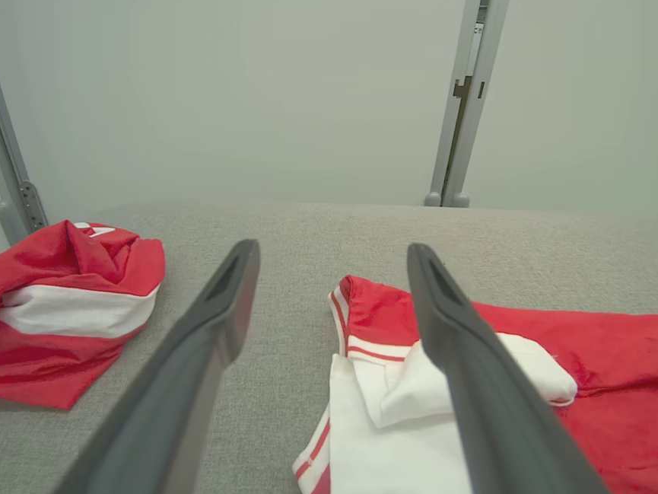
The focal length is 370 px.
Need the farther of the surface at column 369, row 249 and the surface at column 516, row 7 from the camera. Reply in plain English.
Between the surface at column 369, row 249 and the surface at column 516, row 7, the greater distance from the camera belongs to the surface at column 516, row 7.
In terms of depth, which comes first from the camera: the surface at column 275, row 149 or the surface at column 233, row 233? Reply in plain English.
Of the surface at column 233, row 233 and the surface at column 275, row 149, the one nearer the lens is the surface at column 233, row 233.
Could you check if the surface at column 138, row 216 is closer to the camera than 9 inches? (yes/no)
No
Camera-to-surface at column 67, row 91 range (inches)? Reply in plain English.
The surface at column 67, row 91 appears at a camera distance of 30.0 inches.
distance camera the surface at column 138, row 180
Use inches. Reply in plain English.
The surface at column 138, row 180 sits 34.3 inches from the camera.
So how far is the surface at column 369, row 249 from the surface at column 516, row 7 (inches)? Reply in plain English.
The surface at column 369, row 249 and the surface at column 516, row 7 are 25.9 inches apart.
